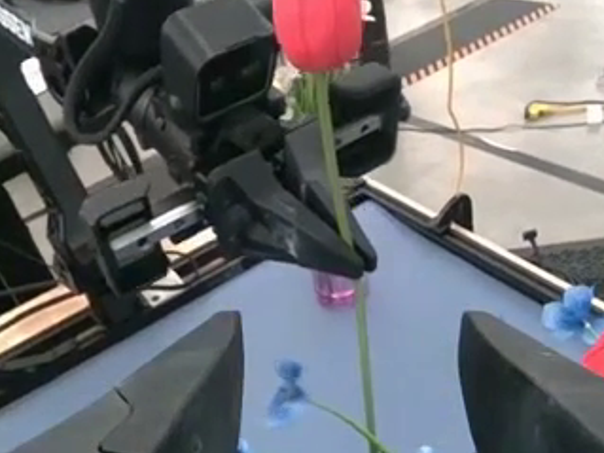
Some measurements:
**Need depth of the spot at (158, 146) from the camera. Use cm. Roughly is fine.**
35 cm

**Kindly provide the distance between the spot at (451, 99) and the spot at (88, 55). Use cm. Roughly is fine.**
279 cm

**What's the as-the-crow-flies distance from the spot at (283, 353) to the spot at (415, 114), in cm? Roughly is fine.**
241 cm

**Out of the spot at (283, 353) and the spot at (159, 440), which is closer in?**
The spot at (159, 440)

